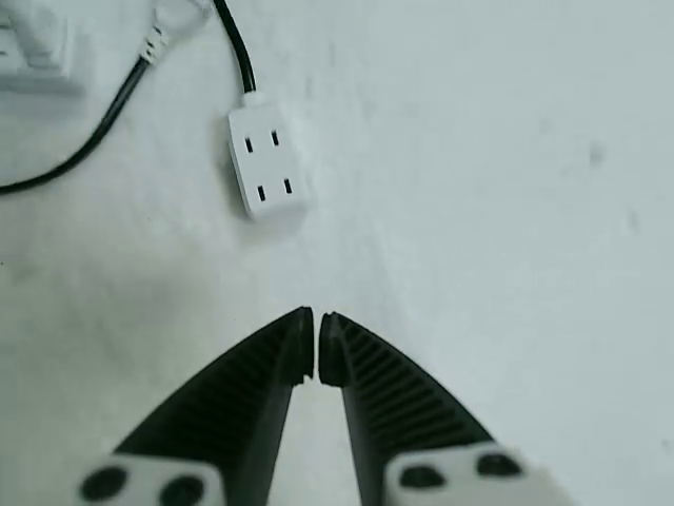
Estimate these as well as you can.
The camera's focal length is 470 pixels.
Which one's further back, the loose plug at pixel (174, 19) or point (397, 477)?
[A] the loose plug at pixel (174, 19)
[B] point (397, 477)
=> A
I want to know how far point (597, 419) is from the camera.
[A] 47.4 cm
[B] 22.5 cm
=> B
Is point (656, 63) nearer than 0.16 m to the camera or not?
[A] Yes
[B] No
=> B
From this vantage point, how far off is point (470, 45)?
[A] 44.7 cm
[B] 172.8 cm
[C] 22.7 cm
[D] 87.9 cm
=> C
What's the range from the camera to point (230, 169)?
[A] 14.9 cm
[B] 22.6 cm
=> B
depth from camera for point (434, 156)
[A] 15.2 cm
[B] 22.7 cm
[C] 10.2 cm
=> B
